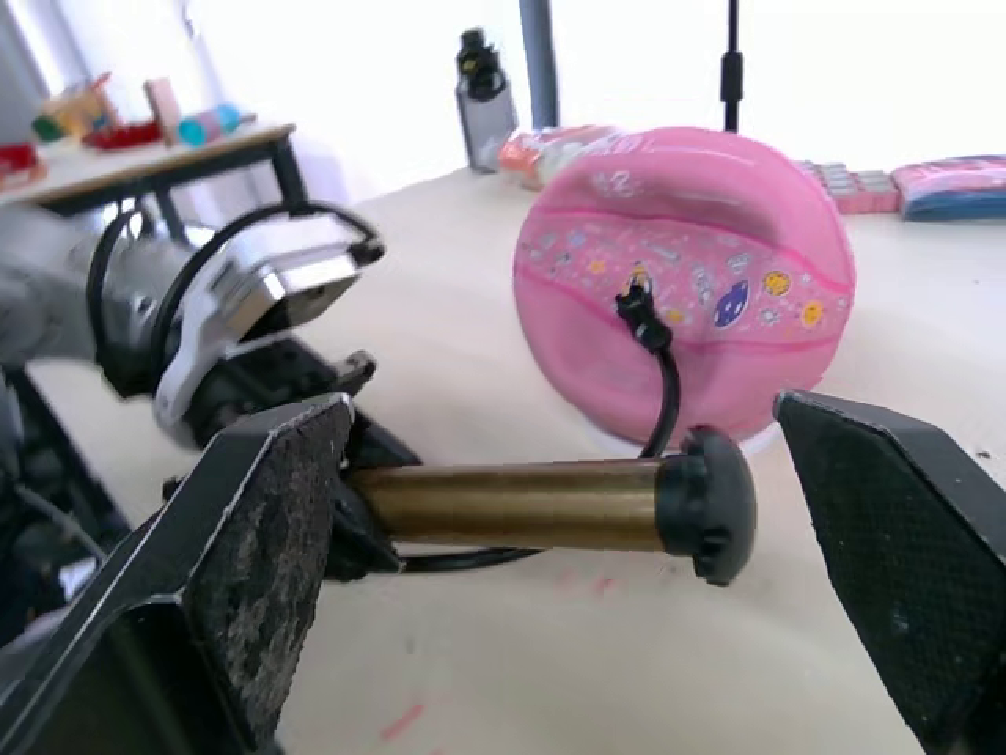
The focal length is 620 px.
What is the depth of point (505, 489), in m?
0.227
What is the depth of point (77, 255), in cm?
27.0
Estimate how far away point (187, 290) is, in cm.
25.3
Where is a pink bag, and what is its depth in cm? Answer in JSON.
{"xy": [734, 235], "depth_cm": 29.0}
